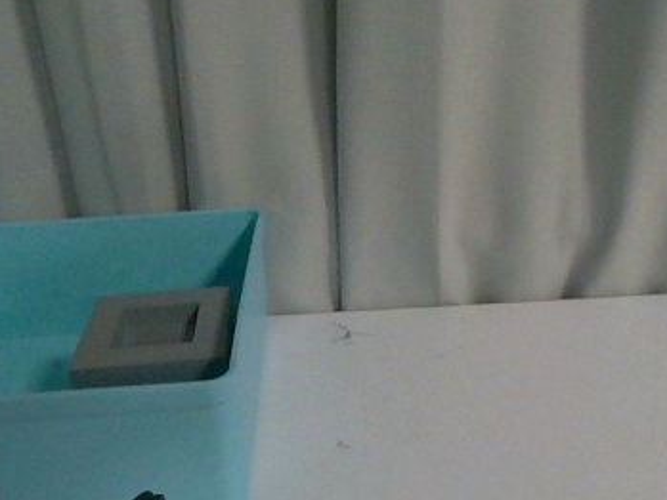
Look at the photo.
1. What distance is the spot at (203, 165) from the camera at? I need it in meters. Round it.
0.58
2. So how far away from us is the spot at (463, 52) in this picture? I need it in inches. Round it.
21
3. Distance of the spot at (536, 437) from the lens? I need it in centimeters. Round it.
48
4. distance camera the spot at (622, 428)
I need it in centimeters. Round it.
49
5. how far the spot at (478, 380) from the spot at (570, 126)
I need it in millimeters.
205
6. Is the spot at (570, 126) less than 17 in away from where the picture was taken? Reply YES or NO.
NO
